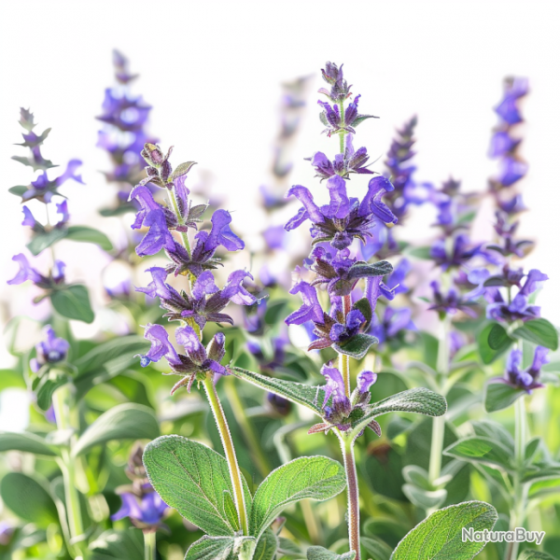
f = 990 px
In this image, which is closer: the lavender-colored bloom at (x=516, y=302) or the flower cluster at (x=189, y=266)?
the flower cluster
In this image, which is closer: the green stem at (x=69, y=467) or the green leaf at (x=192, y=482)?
the green leaf
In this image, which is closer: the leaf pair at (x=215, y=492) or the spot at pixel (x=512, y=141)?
the leaf pair at (x=215, y=492)
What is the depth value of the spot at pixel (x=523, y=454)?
50 centimeters
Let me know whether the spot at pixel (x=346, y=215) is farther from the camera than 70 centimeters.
nope
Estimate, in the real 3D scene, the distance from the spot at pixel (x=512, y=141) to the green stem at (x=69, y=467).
38 centimeters
